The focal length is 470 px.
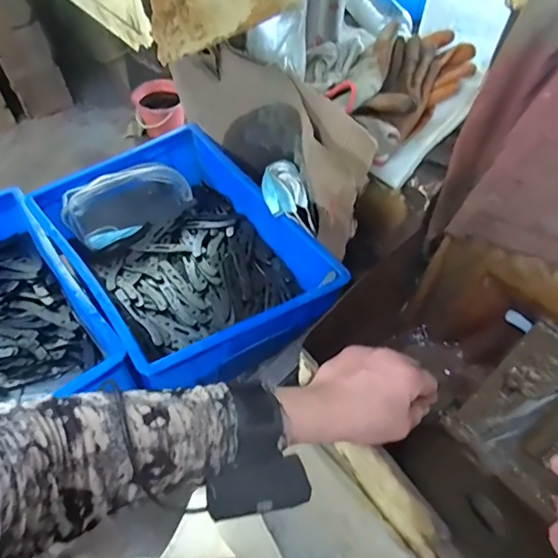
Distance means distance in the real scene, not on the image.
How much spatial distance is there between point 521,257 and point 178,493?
22.04 inches

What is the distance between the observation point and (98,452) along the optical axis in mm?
289

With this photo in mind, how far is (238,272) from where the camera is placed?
2.450ft

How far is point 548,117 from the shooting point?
0.43 m

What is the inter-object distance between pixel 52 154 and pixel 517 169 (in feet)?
6.74

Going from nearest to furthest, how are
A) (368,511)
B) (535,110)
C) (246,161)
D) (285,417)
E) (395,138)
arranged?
(285,417), (535,110), (368,511), (395,138), (246,161)

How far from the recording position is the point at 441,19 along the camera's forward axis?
668 millimetres

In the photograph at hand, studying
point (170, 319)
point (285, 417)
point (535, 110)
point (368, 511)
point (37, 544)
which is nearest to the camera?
point (37, 544)

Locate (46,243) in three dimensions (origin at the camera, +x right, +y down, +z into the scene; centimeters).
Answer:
(-33.5, -5.1, 68.1)

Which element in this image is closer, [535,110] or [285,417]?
[285,417]

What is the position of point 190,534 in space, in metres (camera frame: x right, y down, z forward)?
(-0.134, 0.385, 0.711)

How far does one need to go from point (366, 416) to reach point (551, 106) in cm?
32.6

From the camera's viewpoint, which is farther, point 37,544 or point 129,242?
point 129,242

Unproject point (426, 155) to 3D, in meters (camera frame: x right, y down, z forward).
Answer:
(0.179, -0.149, 0.573)

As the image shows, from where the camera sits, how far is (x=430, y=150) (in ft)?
1.88

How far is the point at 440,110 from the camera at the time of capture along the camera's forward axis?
611 millimetres

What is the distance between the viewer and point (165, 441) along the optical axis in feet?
1.03

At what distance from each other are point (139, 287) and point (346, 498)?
42.2 cm

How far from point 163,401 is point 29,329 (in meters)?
0.45

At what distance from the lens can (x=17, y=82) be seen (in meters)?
1.99

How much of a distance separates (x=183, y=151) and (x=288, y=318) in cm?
39.1

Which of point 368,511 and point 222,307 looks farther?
point 222,307

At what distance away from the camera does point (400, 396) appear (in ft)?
1.31
